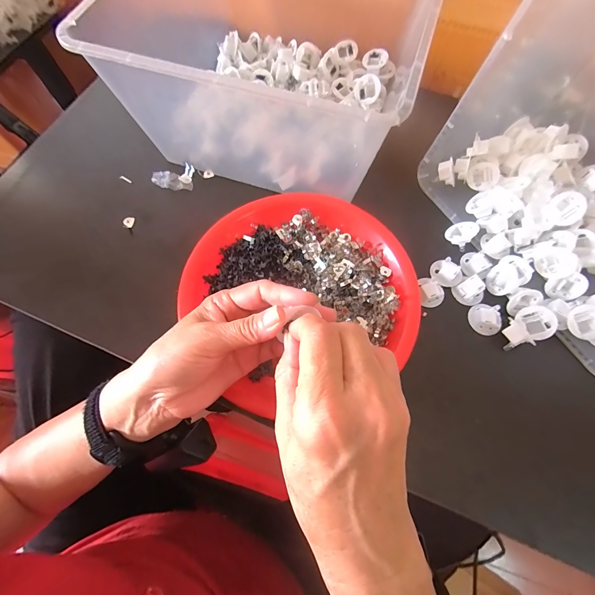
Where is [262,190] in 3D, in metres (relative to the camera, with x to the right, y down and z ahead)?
(-0.042, -0.131, 0.368)

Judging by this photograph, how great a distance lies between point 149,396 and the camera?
0.677 ft

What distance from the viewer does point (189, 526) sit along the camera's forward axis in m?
0.322

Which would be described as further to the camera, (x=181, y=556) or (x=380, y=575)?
(x=181, y=556)

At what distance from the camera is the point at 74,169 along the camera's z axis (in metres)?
0.383

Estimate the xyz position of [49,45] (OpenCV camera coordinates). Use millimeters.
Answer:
(-391, -397, 476)

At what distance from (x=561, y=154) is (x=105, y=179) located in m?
0.530

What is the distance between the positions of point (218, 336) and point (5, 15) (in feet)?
1.962

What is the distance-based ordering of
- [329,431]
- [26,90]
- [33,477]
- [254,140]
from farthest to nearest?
1. [26,90]
2. [254,140]
3. [33,477]
4. [329,431]

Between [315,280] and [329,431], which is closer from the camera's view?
[329,431]

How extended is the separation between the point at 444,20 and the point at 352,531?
0.550 metres

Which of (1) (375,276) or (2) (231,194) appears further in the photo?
(2) (231,194)

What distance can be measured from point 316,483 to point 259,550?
0.279m

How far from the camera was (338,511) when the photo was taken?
13.6 centimetres

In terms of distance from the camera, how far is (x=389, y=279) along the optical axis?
0.314 m

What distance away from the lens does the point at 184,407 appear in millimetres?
213

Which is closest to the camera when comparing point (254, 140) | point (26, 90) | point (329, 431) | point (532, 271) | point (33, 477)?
point (329, 431)

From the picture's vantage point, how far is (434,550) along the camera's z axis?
311mm

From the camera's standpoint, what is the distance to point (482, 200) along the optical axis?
0.347 meters

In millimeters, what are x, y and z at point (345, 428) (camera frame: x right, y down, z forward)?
(20, 55, 127)

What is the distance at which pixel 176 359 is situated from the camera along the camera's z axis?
0.196m

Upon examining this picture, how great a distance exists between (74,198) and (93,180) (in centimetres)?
3.2

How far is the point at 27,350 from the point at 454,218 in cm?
49.7
